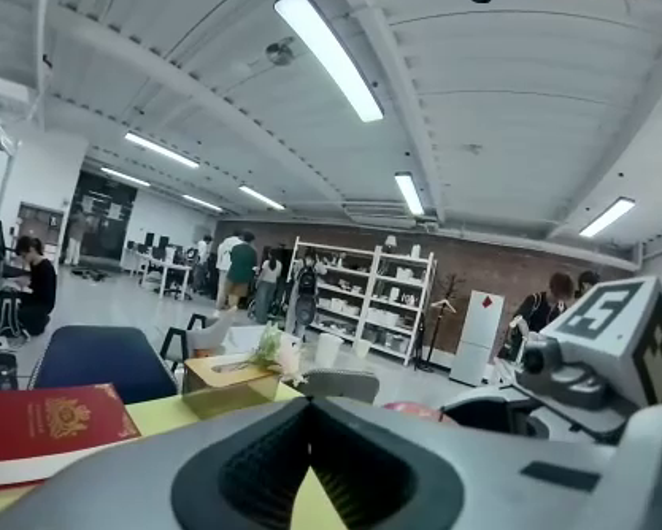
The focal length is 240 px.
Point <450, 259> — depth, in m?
4.279 m
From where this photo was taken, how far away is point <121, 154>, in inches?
151.3 in
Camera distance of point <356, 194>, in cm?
452.5 cm
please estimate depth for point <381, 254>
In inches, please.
175.6 in
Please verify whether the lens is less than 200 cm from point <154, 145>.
no
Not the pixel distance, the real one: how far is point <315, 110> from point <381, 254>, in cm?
277.2 cm
